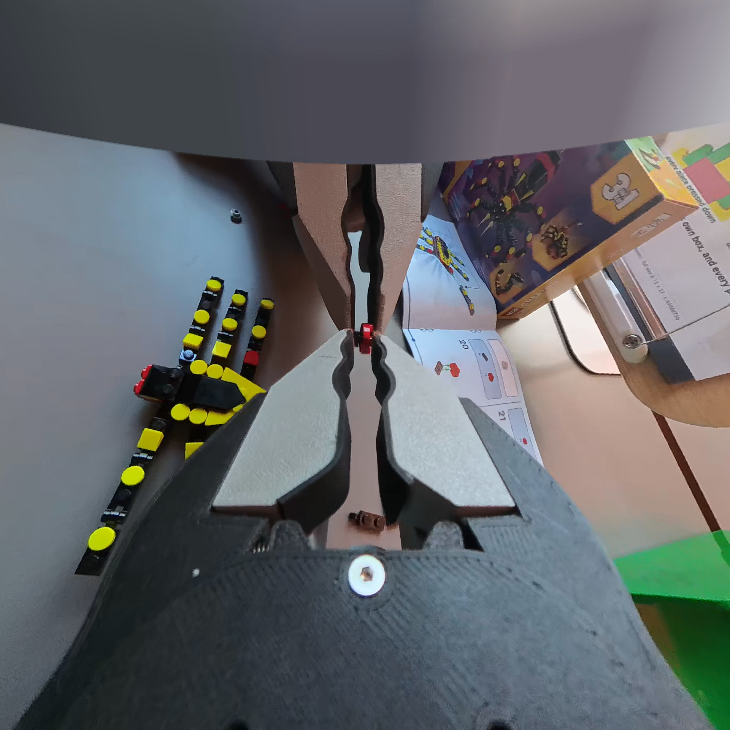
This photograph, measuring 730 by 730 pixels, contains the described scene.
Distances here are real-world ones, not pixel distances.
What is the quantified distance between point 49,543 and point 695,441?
22.07 inches

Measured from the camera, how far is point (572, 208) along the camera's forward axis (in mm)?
220

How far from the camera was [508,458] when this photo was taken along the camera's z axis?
7.5 centimetres

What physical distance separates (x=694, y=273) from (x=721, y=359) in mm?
68

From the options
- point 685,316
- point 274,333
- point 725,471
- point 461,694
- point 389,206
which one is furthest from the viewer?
point 725,471

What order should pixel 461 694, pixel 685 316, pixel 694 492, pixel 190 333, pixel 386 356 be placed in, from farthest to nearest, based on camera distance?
pixel 694 492, pixel 685 316, pixel 190 333, pixel 386 356, pixel 461 694

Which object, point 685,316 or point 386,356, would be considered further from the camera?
point 685,316

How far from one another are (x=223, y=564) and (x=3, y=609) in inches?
5.58

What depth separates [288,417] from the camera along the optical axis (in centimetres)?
8.6

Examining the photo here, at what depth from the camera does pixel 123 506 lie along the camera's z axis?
0.132 meters

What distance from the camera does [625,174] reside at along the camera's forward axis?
7.55 inches

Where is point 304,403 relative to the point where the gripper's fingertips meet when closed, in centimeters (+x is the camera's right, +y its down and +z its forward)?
(-1.8, 2.6, -6.1)

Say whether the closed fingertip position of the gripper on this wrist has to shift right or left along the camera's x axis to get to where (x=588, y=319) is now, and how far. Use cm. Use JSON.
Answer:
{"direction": "right", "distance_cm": 26.2}

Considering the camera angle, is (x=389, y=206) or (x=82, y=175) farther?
(x=82, y=175)

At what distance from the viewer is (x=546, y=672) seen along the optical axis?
4.0 centimetres

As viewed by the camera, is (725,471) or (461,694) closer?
(461,694)

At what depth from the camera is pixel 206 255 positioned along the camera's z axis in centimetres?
20.6

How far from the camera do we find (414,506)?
2.72 inches

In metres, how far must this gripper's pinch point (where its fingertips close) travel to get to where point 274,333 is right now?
0.079

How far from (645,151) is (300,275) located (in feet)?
0.791

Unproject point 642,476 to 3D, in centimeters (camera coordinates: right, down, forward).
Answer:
(26.7, 10.8, 29.4)

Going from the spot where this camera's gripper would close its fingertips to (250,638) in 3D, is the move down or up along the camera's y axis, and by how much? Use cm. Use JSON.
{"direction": "down", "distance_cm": 5.2}

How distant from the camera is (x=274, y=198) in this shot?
248 millimetres

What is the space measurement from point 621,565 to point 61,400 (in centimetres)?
35.6

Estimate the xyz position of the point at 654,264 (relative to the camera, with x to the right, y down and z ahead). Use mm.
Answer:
(235, -82, 249)

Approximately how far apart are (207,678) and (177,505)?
33 mm

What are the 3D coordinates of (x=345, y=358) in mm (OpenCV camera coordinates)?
(-7, -2, 114)
